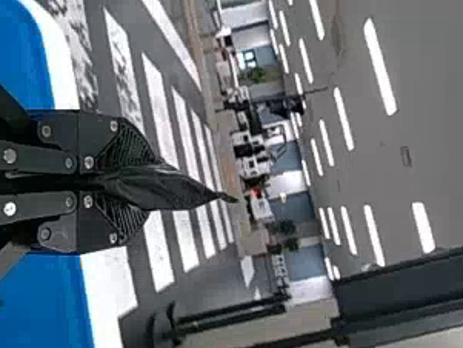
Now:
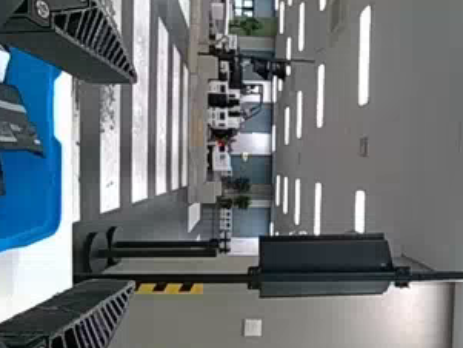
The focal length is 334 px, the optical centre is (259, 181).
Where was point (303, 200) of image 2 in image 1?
[355, 227]
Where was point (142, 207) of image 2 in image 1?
[196, 274]
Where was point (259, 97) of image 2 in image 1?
[282, 138]
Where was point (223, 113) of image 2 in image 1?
[252, 161]
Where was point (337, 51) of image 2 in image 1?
[348, 70]
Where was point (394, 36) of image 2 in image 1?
[406, 37]
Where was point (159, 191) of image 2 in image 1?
[208, 254]
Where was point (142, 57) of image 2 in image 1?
[164, 127]
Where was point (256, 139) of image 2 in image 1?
[289, 178]
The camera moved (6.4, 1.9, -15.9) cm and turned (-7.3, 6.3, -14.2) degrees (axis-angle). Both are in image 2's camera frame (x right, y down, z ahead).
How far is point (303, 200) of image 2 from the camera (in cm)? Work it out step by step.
In image 1: (355, 227)
Lens distortion: small
Without the rotation = (355, 227) rotated by (7.3, -6.3, 14.2) degrees = (307, 201)
Disparity in x = 307 - 303 = 4 px, too small to triangulate
Depth ≈ 797.7 cm
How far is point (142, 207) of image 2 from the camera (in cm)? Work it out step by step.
In image 1: (196, 274)
Lens distortion: small
Without the rotation = (196, 274) rotated by (7.3, -6.3, 14.2) degrees = (143, 209)
Disparity in y = 209 - 207 = 2 px, too small to triangulate
Depth ≈ 345.3 cm
